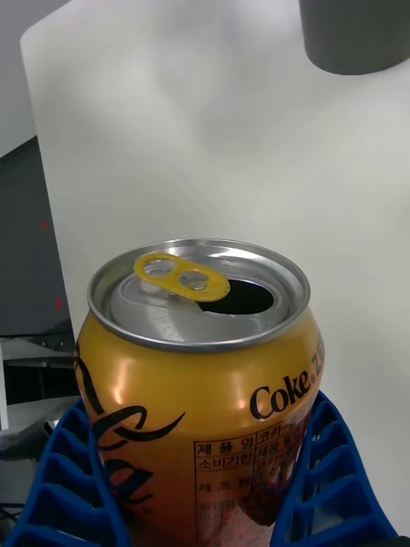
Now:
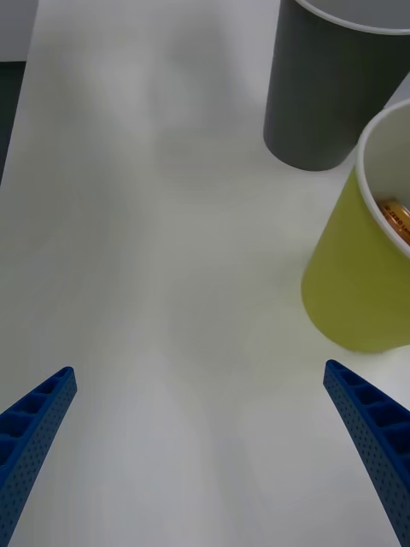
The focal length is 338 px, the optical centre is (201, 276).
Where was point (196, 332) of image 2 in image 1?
[347, 324]
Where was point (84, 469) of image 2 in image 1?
out of view
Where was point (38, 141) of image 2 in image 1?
[80, 187]
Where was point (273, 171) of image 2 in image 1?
[347, 97]
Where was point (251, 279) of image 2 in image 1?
[387, 233]
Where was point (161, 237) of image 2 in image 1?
[251, 228]
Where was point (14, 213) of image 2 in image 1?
[84, 269]
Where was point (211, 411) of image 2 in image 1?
out of view
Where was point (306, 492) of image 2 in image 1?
out of view
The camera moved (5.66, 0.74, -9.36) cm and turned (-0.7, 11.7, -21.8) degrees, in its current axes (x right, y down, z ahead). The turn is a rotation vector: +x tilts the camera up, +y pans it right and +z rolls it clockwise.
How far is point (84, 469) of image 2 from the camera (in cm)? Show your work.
Same point in image 1: out of view, so can't triangulate
Estimated depth ~ 36.5 cm
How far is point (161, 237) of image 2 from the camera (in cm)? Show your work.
Same point in image 1: (251, 228)
Lens distortion: small
Corrected for the turn = (251, 228) rotated by (0.7, -11.7, 21.8) degrees = (198, 233)
Parallax in x = 198 - 161 = 37 px
Pixels from centre = 198 - 201 = -3 px
Depth = (focal length * move right - pixels from centre * move ahead) / parallax = (338 * 5.66 - (-3) * (-9.36)) / 37 = (1913.08 - 28.08) / 37 = 1885 / 37 = 50.9 cm
